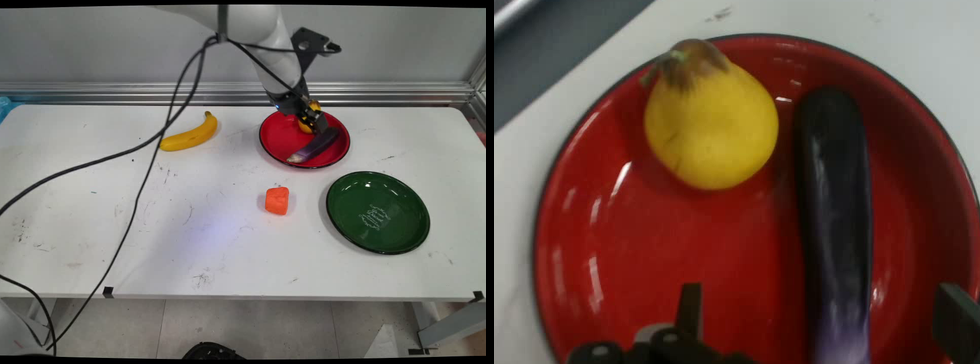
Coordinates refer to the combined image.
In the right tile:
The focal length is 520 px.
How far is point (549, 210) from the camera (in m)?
0.273
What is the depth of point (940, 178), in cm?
28.2
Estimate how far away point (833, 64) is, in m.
0.287
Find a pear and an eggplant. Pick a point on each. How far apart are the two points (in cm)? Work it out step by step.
Pear: pixel (710, 129), depth: about 24.8 cm
Eggplant: pixel (834, 221), depth: about 26.6 cm
Gap in the image plane: about 7.6 cm
Depth gap = 26.6 - 24.8 = 1.8 cm
Total distance = sqrt(gap in the image plane^2 + depth gap^2) = sqrt(7.6^2 + 1.8^2) = 7.8 cm
